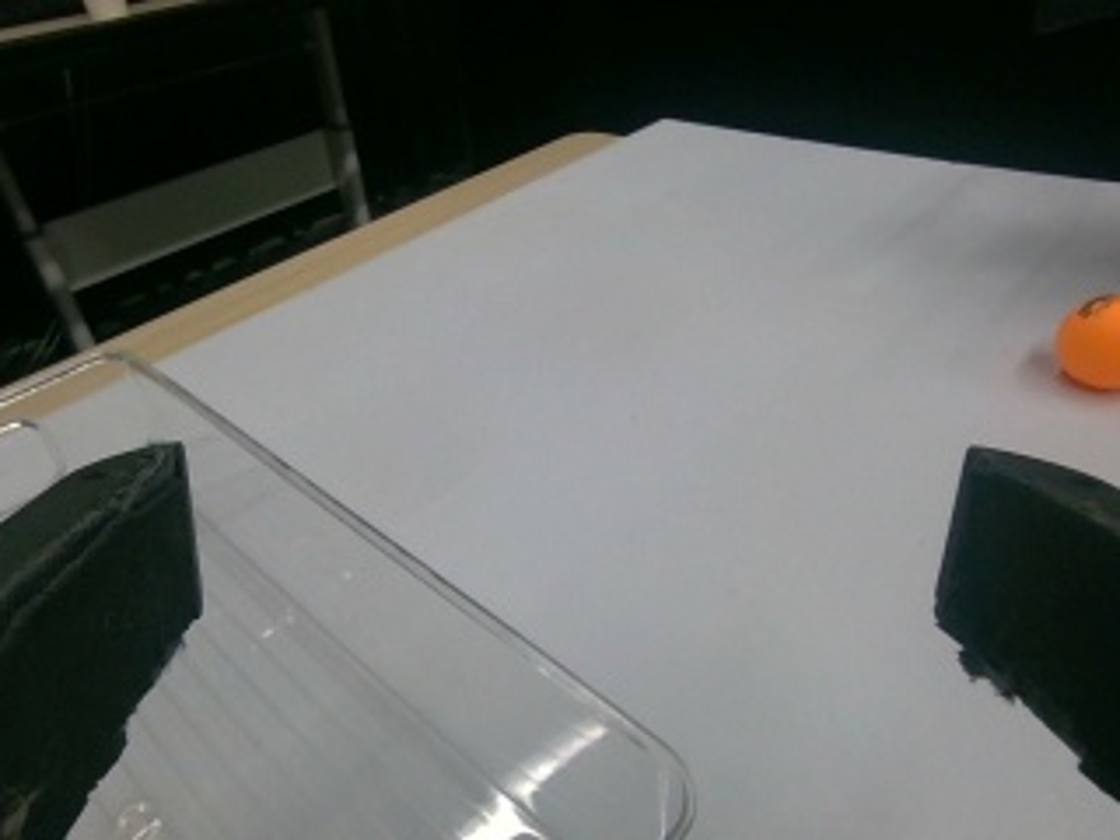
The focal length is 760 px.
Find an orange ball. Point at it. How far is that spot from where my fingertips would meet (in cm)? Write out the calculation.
Where the fingertips would meet: at (565, 470), depth ≈ 11.4 cm
Orange ball: at (1114, 334), depth ≈ 31.4 cm
Forward = object depth - fingertip depth = 31.4 - 11.4 = 20.0 cm
Right of the fingertips ≈ 24.7 cm
Down from the fingertips ≈ -4.3 cm
Total distance = √(forward² + right² + down²) = √(20.0² + 24.7² + (-4.3)²) = 32.1 cm
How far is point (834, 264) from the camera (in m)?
0.452
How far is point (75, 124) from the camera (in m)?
1.561
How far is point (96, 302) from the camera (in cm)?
182.7
